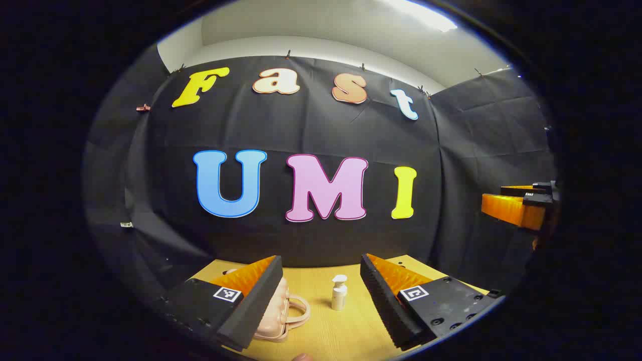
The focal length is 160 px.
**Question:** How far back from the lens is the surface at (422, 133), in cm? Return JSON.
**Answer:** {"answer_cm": 92.1}

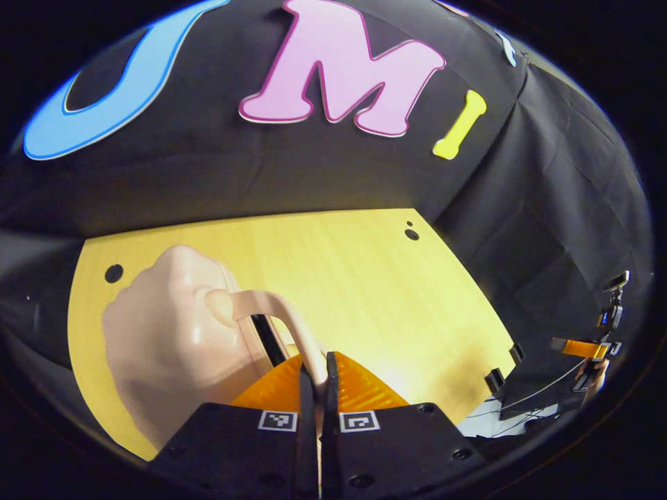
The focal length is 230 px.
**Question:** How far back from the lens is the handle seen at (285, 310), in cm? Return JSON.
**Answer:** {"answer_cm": 12.3}

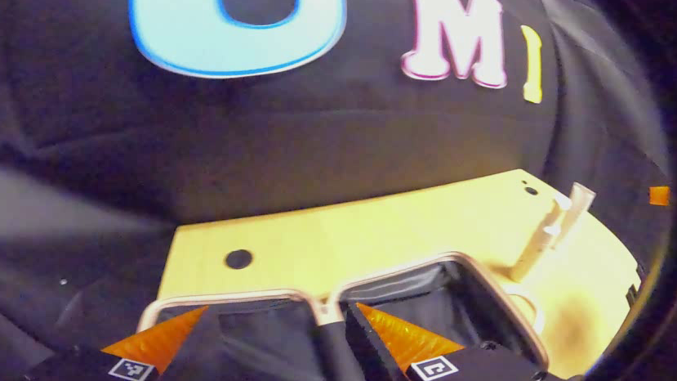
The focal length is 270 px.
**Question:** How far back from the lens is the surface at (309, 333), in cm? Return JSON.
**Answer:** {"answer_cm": 25.3}

